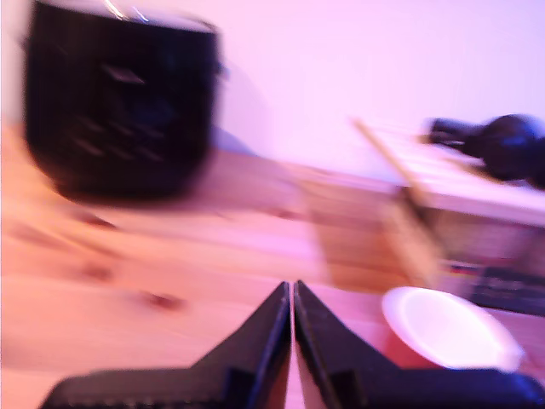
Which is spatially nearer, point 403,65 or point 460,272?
point 460,272

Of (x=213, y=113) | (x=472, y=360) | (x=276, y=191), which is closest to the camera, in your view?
(x=472, y=360)

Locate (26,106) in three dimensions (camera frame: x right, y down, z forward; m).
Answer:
(-0.279, -0.116, 0.423)

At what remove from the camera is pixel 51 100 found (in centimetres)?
40.8

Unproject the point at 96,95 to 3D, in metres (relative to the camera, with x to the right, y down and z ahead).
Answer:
(-0.192, -0.121, 0.402)

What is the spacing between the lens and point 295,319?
114mm

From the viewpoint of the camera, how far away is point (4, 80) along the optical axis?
2.254 feet

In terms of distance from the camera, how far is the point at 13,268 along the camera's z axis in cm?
35.6

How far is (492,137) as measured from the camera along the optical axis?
427 millimetres

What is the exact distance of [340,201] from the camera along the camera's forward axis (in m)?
0.651

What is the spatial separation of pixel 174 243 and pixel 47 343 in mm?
173

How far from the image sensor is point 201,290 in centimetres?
38.5

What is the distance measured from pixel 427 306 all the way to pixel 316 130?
514mm

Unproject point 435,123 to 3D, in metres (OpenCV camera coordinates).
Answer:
(0.209, -0.121, 0.529)

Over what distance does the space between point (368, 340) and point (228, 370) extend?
1.122 ft

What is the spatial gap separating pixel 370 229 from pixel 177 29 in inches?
14.64

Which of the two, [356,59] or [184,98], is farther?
[356,59]

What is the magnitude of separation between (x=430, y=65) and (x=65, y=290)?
2.238 feet

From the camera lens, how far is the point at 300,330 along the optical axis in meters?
0.108

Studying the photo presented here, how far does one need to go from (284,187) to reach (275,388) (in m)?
0.566

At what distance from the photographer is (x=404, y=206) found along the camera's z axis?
585 millimetres

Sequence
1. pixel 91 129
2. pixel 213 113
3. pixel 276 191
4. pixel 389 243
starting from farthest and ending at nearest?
pixel 276 191
pixel 389 243
pixel 213 113
pixel 91 129

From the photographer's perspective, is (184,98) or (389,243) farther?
(389,243)
